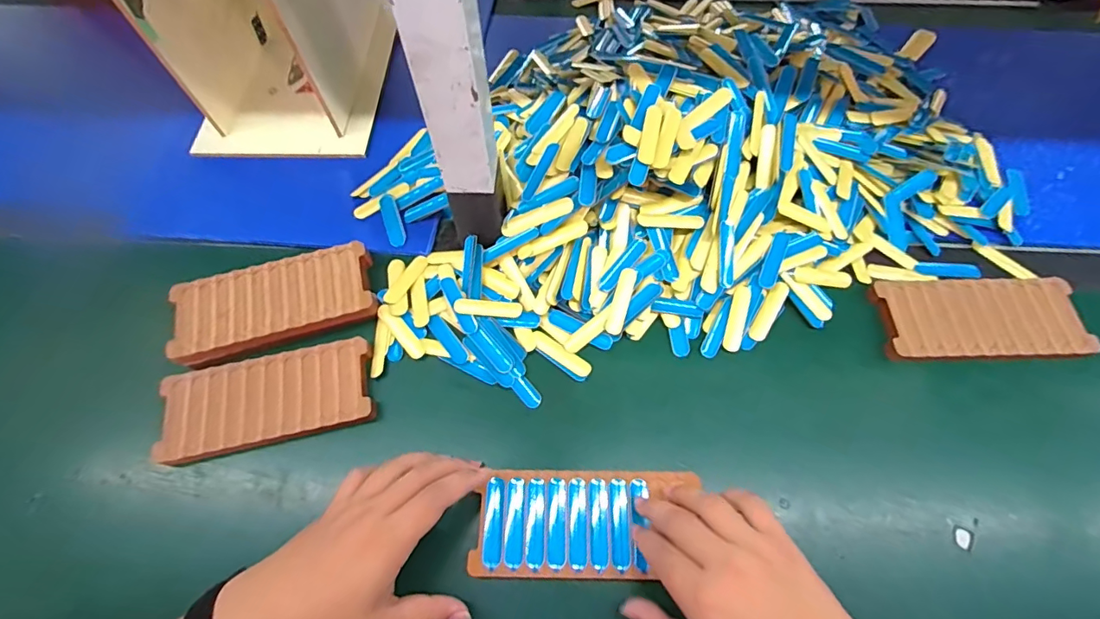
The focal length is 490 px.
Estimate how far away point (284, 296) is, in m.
0.433
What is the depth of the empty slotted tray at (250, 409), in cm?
41.6
